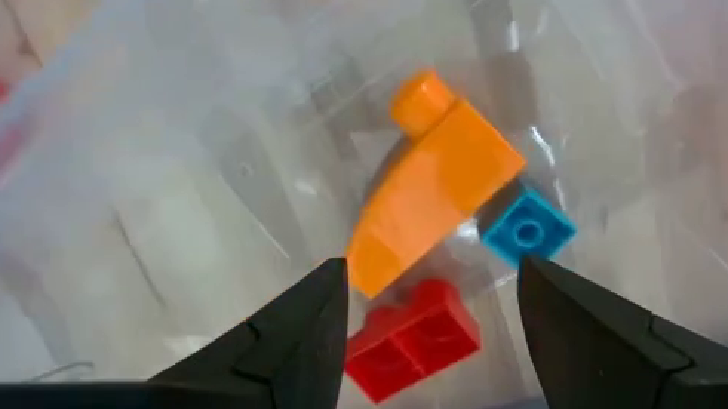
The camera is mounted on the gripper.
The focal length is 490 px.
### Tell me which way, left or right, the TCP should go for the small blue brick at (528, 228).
right

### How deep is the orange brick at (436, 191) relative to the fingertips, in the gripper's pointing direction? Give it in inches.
roughly 3.9in

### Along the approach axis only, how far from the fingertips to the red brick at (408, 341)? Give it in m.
roughly 0.098m

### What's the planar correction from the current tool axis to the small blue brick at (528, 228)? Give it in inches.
right: 1.9in / down: 1.3in

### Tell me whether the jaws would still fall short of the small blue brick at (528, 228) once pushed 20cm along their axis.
no

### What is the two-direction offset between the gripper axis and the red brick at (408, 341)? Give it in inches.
left: 0.2in / down: 3.5in

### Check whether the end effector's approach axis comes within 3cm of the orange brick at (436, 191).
yes

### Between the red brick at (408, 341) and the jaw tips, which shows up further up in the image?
the jaw tips

